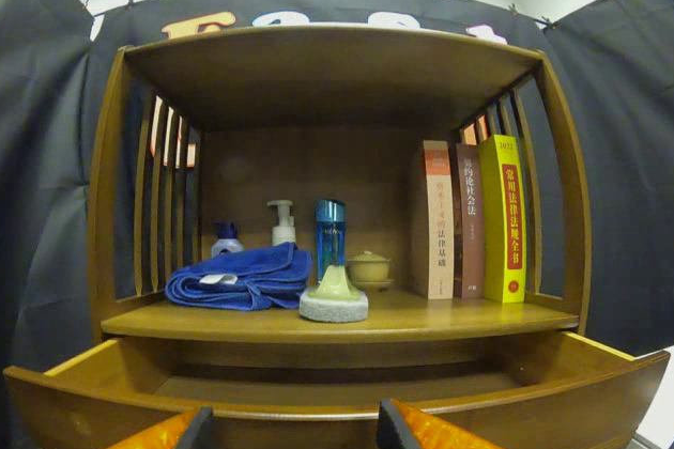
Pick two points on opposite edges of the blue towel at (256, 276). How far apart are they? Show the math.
Real span ≈ 19.2 cm
Opposite edges: (169, 281), (309, 274)
Span in pixels = sqrt((309 - 169)^2 + (281 - 274)^2) = 140 px
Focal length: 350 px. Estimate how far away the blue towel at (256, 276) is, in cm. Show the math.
Depth = focal length * real span / span in pixels = 350 * 19.2 / 140 = 48.0 cm
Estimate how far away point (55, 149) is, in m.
0.89
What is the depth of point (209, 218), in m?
0.71
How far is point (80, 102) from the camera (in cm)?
96.6
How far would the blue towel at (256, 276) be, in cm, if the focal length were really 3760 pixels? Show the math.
Depth = focal length * real span / span in pixels = 3760 * 19.2 / 140 = 515.7 cm
